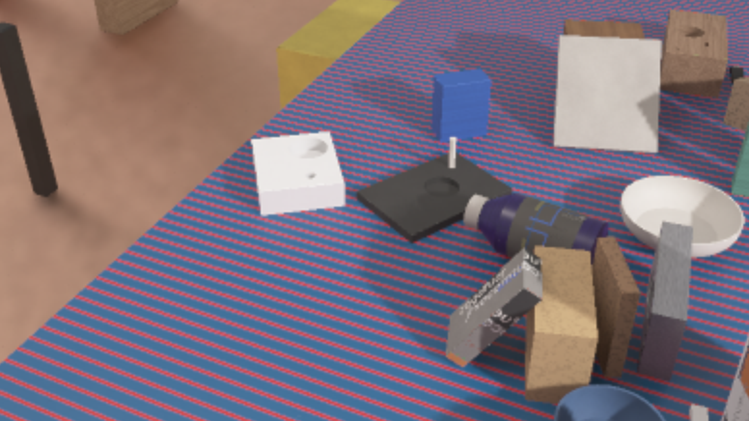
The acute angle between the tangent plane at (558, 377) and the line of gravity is 0°.
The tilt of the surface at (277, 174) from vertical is 90°.
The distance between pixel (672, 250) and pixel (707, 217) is 14 centimetres.
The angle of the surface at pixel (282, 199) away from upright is 1°.
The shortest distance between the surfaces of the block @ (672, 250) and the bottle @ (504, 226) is 4 centimetres.
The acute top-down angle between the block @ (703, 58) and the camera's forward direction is 19°.
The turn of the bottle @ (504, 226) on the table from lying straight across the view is 32°.
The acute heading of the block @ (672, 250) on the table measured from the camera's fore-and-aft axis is 20°.
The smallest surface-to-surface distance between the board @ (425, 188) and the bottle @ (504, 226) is 2 centimetres.
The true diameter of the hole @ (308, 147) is 4 centimetres.
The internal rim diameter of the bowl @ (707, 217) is 10 centimetres.
